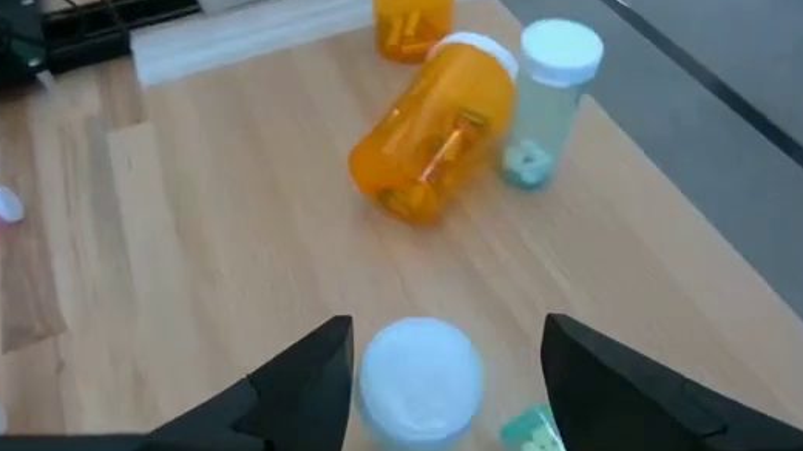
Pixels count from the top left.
If an outpainting tool extended the scene outward past the small teal bottle seen at (559, 42), away from the orange bottle seen at (436, 138), which border would grow, right or left?
right

In standard pixel coordinates, does the orange bottle seen at (436, 138) have a smaller x-coordinate than the small teal bottle seen at (559, 42)?
yes

